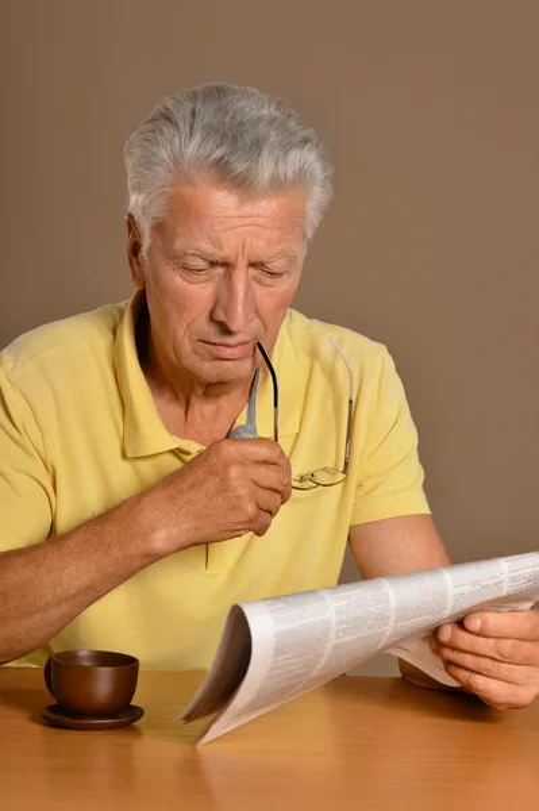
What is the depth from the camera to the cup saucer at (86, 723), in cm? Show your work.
Edge pixels: (41, 714), (143, 715)
True size parallel to the image plane ≈ 7.8 cm
Size in pixels = sqrt((143 - 41)^2 + (715 - 714)^2) = 102 px
Focal length ≈ 2090 px
Distance = focal length * true size / size in pixels = 2090 * 7.8 / 102 = 159.8 cm
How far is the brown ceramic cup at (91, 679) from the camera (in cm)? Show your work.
Edge pixels: (44, 679), (137, 679)
True size parallel to the image plane ≈ 7.1 cm
Size in pixels = 137 - 44 = 93 px
Distance = focal length * true size / size in pixels = 2090 * 7.1 / 93 = 159.6 cm
